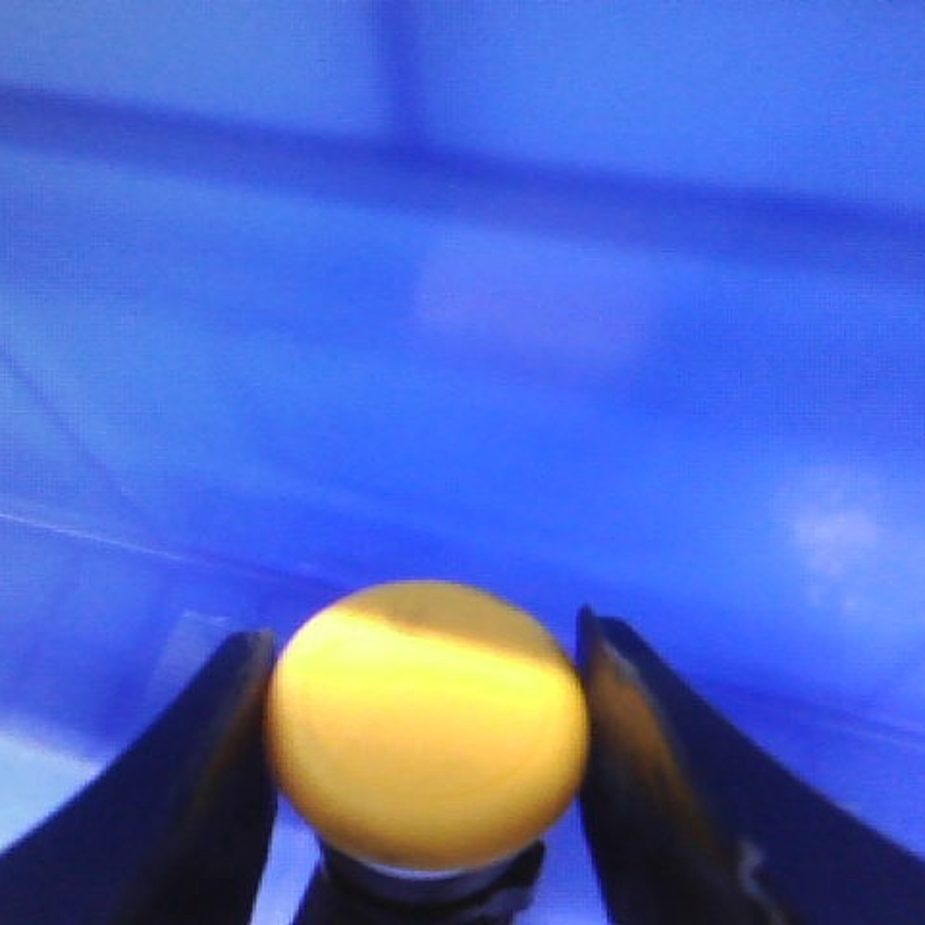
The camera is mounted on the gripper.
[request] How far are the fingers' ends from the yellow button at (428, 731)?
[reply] 1.5 cm
